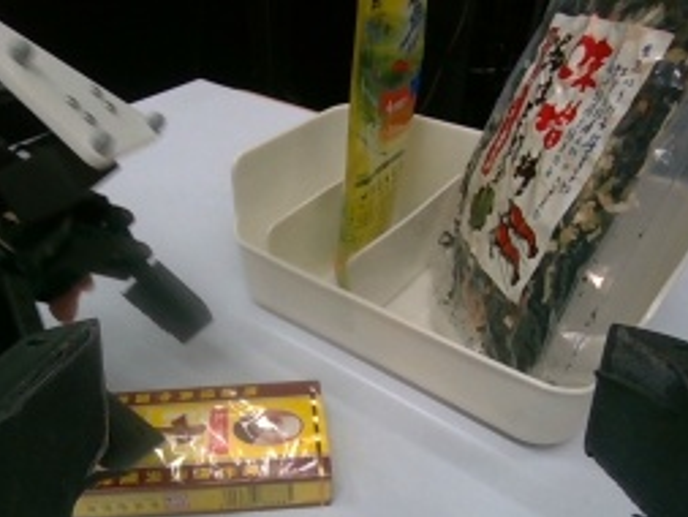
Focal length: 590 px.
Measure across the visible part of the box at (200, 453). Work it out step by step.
Physical size: about 6.2 cm
Opposite edges: (196, 387), (204, 512)
Size in pixels = sqrt((204 - 196)^2 + (512 - 387)^2) = 125 px
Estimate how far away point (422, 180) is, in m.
0.401
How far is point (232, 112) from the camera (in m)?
0.646
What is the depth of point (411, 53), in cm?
31.4
